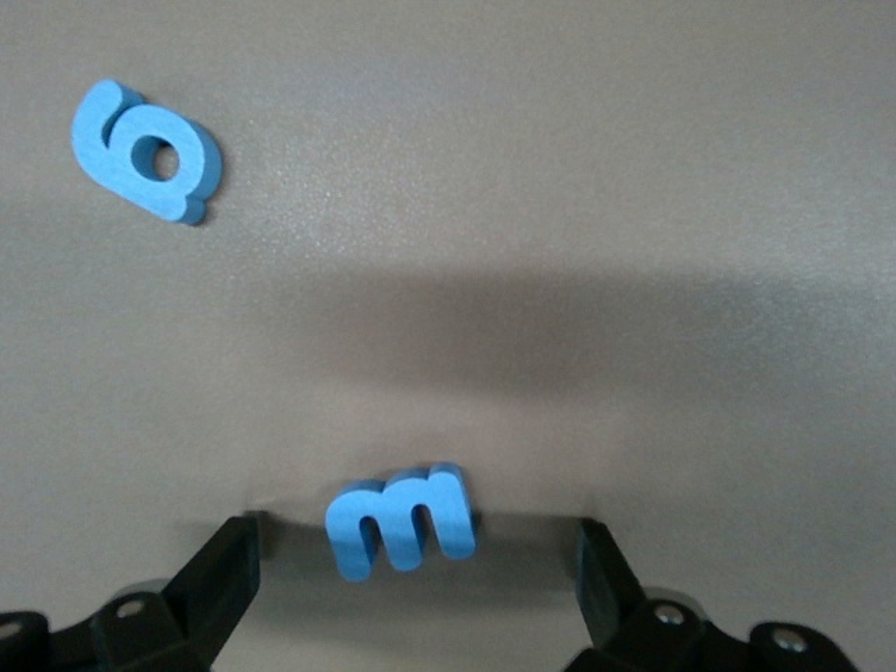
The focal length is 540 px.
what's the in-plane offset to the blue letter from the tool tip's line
0.002 meters left, then 0.019 meters up
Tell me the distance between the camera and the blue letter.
around 0.138 meters
